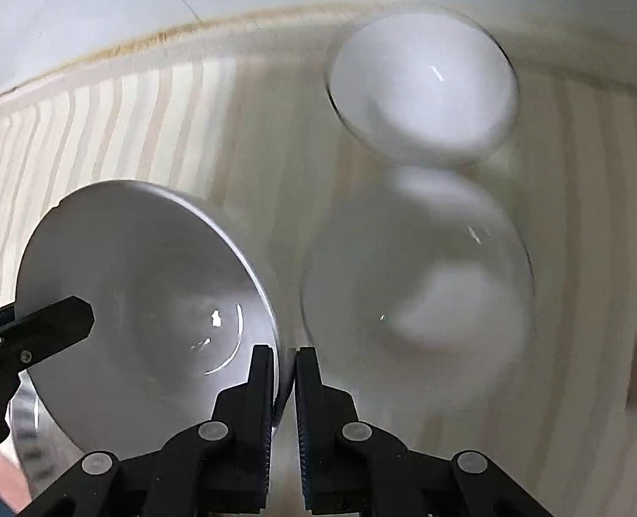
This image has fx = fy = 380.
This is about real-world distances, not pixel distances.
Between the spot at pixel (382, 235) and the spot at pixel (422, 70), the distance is 10.3 centimeters.
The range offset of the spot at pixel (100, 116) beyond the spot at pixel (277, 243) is 6.1 centimeters.
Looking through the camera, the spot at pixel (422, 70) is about 19.8 centimeters away.
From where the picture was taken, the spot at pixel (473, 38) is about 18.7 centimeters away.
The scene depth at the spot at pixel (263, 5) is 23.4 centimeters.
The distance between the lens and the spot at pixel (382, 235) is 19.3 centimeters.
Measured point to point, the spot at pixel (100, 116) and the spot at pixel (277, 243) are 24.3 centimeters apart.
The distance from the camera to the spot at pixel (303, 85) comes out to 26.8 centimeters.
